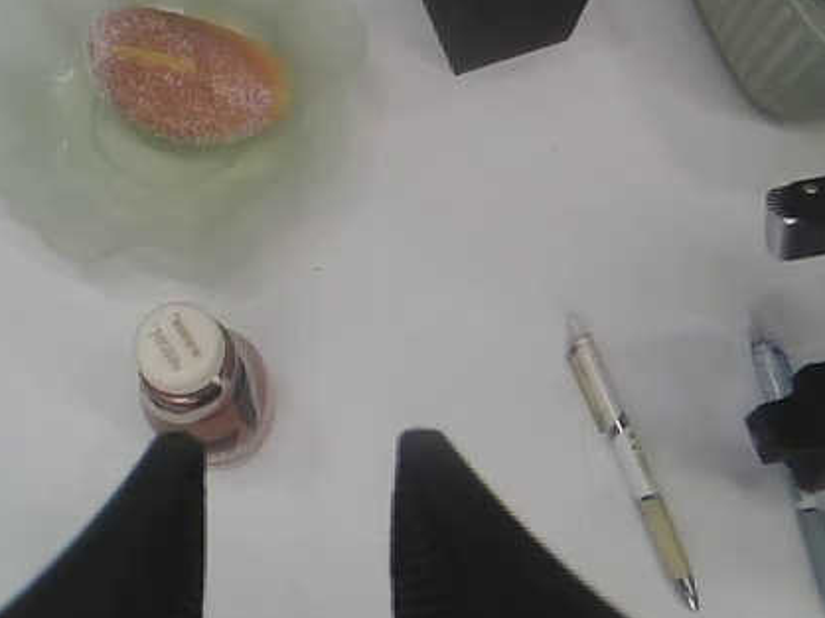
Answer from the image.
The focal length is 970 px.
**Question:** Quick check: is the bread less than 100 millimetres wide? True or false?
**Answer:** True

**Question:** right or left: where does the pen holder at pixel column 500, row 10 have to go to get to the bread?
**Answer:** Left

